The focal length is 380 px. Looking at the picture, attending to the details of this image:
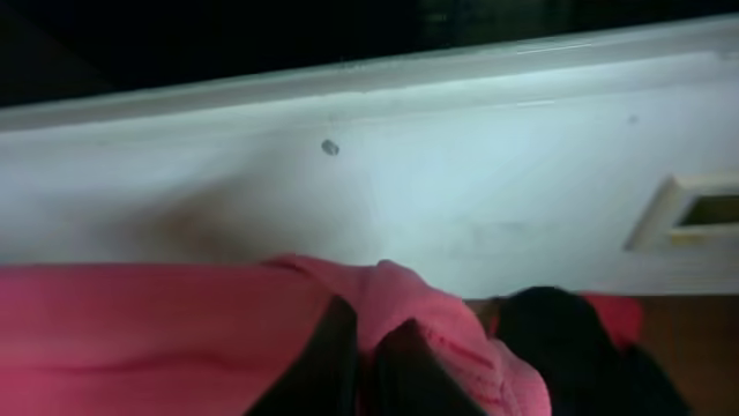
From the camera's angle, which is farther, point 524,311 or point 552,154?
point 524,311

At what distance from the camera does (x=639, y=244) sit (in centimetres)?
46.4

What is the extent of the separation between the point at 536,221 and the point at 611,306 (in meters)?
0.23

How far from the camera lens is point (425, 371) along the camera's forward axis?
2.35 inches

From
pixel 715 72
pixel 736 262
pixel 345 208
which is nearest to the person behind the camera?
pixel 715 72

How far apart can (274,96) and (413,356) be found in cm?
32.4

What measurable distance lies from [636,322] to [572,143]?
344 millimetres

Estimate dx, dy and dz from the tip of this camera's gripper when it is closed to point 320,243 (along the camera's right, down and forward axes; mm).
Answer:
(-61, 14, 410)

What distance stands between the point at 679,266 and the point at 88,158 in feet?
2.45

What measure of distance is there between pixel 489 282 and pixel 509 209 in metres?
0.17

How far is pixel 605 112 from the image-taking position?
0.33m

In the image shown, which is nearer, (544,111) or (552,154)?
(544,111)

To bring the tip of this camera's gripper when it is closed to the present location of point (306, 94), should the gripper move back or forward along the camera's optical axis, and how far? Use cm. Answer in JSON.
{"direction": "forward", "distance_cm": 24.7}

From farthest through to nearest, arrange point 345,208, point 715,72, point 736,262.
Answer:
point 736,262 → point 345,208 → point 715,72

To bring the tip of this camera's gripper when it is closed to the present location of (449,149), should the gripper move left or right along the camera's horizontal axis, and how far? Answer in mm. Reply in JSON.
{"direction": "right", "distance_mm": 83}

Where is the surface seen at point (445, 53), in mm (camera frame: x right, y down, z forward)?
(69, -135, 329)

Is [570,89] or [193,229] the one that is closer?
[570,89]

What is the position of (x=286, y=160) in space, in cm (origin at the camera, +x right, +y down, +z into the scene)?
(-8.3, -4.9, 39.4)

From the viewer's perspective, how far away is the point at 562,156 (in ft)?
1.21

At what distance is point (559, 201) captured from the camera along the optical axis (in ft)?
1.37

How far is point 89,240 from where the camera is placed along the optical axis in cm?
53.6

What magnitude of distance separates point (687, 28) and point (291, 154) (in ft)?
1.17

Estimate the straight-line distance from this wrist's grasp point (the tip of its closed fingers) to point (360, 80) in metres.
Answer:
0.28

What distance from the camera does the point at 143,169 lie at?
16.44 inches

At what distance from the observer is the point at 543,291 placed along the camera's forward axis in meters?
0.55

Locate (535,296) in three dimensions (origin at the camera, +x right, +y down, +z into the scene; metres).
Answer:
(0.250, 0.132, 0.551)

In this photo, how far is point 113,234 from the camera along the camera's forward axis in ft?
1.71
